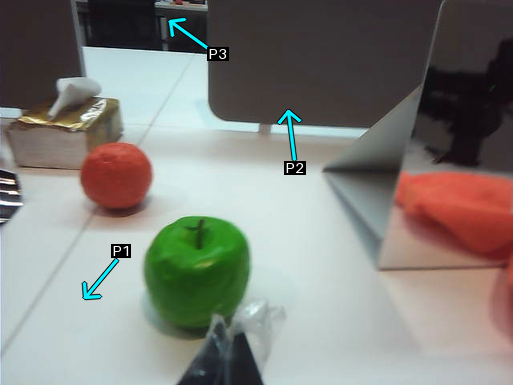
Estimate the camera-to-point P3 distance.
339.9 cm

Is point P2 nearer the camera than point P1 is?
Nope

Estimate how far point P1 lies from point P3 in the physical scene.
360.1 cm

